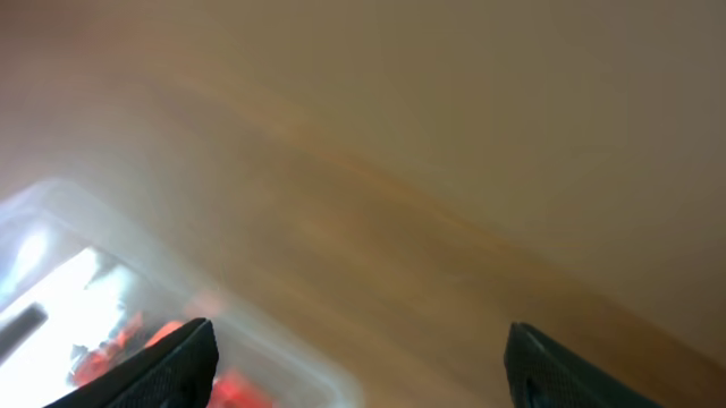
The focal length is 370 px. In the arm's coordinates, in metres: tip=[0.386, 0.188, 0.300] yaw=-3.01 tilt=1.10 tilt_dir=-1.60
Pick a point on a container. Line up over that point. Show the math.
Container: at (94, 281)
Spot straight below the gripper: below the image
Offset right in the image ≈ -0.183 m
Offset up in the image ≈ 0.126 m
Image right, in the arm's axes = (cos(yaw), sin(yaw)) = (cos(-3.01), sin(-3.01)) = (-0.991, -0.131)
Image up, in the arm's axes = (-sin(yaw), cos(yaw)) = (0.131, -0.991)
Move = offset right × image right + offset up × image up = -0.183 × (-0.991, -0.131) + 0.126 × (0.131, -0.991) = (0.198, -0.101) m
New position = tip + move = (0.386, 0.188) + (0.198, -0.101) = (0.584, 0.087) m
Distance to move = √(0.198² + (-0.101)²) = 0.222 m
Lined up before the move (within 0.02 m)? 0.222 ≥ 0.02, so no
